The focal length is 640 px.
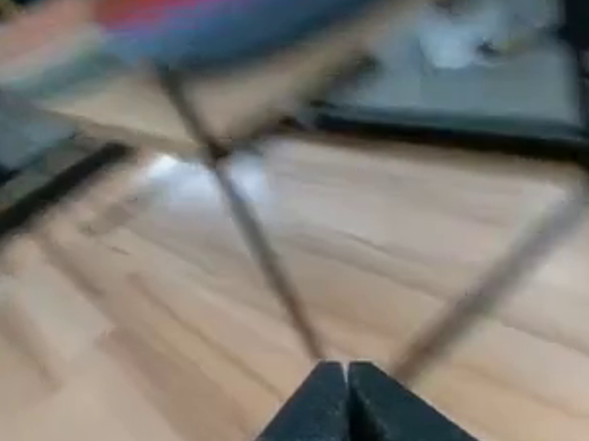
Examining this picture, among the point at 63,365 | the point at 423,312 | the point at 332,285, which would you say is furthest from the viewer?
the point at 63,365

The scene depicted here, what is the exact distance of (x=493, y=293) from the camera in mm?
320

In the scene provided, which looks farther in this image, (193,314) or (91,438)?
(193,314)

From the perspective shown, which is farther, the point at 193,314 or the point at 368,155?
the point at 368,155

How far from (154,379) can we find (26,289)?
0.244 meters

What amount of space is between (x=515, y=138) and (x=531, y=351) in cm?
18.8

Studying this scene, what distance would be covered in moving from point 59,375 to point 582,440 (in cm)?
32.4

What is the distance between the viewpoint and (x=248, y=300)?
1.323 feet

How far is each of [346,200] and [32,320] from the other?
27.0cm

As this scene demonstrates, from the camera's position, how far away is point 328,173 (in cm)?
51.1

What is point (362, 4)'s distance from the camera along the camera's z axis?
0.280 m

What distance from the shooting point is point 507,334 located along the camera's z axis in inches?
11.56

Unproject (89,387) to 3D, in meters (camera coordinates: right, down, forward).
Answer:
(-0.129, 0.105, 0.393)

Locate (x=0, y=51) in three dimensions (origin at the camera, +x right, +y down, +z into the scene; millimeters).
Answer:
(-190, -108, 421)

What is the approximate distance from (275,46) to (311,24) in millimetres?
18

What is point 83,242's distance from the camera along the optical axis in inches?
23.66

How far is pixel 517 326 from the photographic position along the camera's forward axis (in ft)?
0.968

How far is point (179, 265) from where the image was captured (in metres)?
0.482

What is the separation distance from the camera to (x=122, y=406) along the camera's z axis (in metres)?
0.364

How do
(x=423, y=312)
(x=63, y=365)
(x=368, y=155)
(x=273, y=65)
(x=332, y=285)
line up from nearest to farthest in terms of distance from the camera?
1. (x=273, y=65)
2. (x=423, y=312)
3. (x=332, y=285)
4. (x=63, y=365)
5. (x=368, y=155)

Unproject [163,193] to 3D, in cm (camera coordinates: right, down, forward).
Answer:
(-12.7, -2.6, 62.3)

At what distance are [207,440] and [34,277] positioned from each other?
337 mm

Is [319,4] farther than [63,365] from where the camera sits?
No
